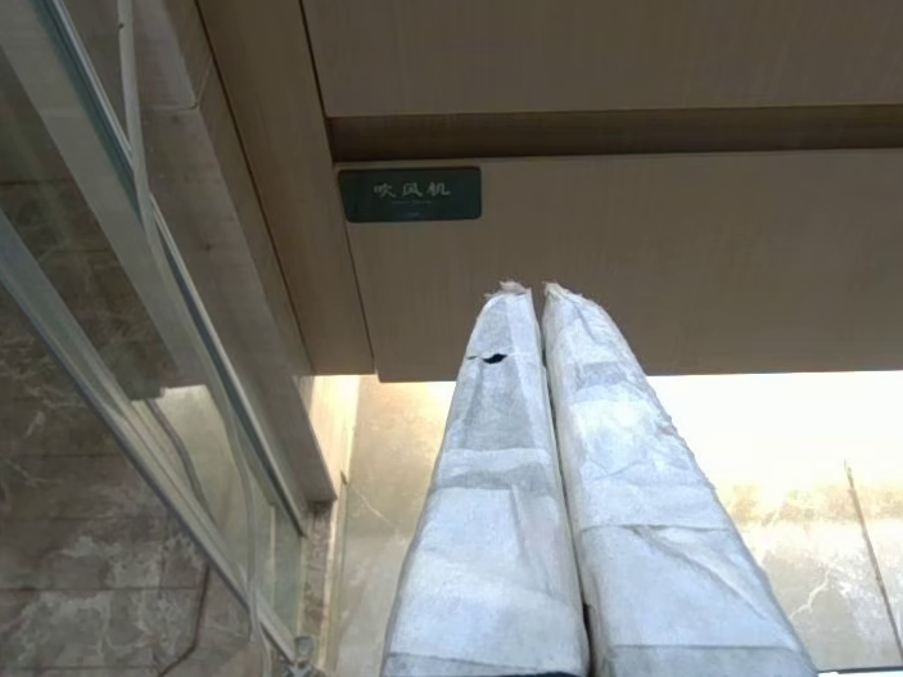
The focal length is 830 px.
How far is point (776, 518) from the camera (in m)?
0.917
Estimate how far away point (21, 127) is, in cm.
34.6
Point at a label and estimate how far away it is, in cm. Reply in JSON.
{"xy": [410, 194], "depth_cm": 59.8}
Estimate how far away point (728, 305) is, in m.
0.708
